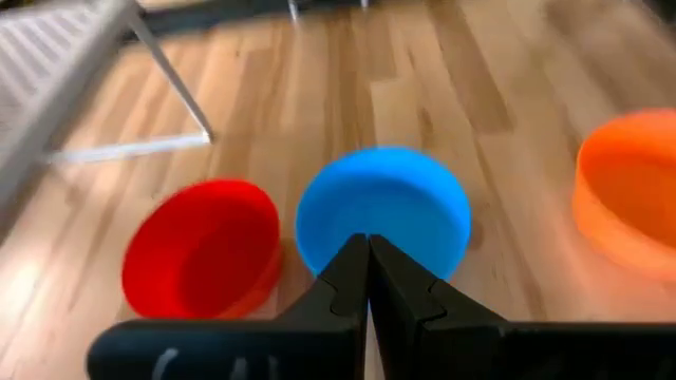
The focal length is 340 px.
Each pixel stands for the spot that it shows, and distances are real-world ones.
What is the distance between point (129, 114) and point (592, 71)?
546 millimetres

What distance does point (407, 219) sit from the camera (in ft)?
0.87

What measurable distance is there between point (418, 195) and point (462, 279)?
2.74 inches

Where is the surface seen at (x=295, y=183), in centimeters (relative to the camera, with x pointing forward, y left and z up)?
(33.1, 4.4, 1.0)

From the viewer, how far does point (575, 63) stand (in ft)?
1.17

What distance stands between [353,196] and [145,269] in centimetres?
16.9

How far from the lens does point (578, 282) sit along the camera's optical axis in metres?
0.23

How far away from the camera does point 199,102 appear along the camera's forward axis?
43.7 cm

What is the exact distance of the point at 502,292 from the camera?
23.9cm

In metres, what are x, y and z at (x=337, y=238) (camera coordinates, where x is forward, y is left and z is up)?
(0.268, 0.003, -0.035)

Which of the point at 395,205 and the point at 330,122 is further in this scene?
the point at 330,122

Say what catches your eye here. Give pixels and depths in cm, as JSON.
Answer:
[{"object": "blue bowl", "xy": [386, 211], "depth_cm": 27.2}]

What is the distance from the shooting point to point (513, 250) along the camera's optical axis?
0.25 m

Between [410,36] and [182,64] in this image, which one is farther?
[182,64]

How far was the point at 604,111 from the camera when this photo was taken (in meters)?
0.31

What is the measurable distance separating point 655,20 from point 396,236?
39.4cm

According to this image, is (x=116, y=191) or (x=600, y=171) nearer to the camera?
(x=600, y=171)

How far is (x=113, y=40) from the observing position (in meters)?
0.25
